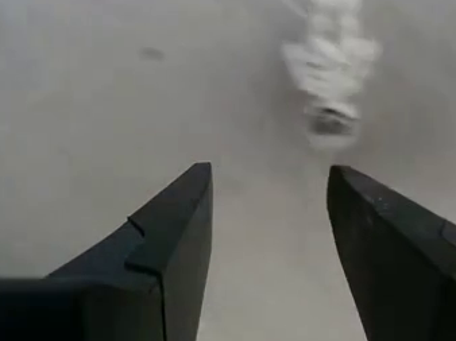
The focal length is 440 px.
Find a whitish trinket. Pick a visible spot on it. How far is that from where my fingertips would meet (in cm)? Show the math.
Where the fingertips would meet: pixel (283, 191), depth ≈ 10.9 cm
Whitish trinket: pixel (331, 64), depth ≈ 9.9 cm
Forward = object depth - fingertip depth = 9.9 - 10.9 = -1.0 cm
Right of the fingertips ≈ 1.0 cm
Down from the fingertips ≈ -3.0 cm
Straight-line distance = √(forward² + right² + down²) = √((-1.0)² + 1.0² + (-3.0)²) = 3.3 cm
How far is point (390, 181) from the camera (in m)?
0.108
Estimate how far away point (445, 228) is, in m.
0.074
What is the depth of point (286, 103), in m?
0.111
